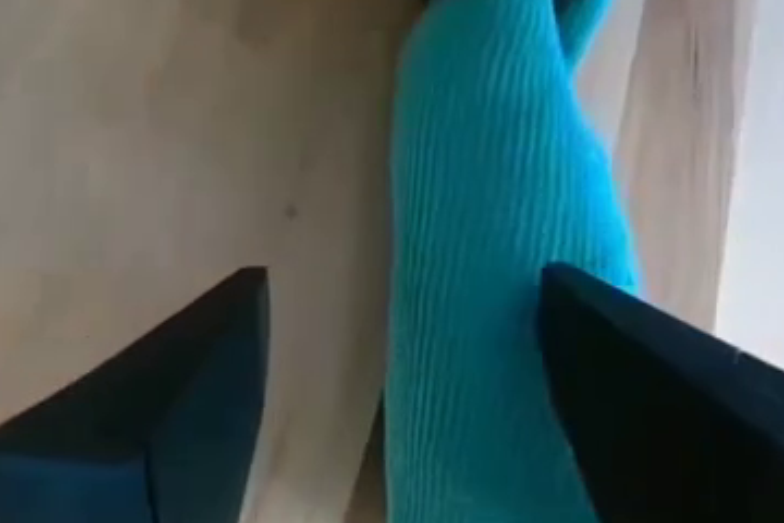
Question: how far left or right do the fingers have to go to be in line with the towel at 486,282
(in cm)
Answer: From here, 1.3 cm right.

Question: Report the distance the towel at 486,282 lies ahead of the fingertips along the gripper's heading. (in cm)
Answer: Close to 0.5 cm.

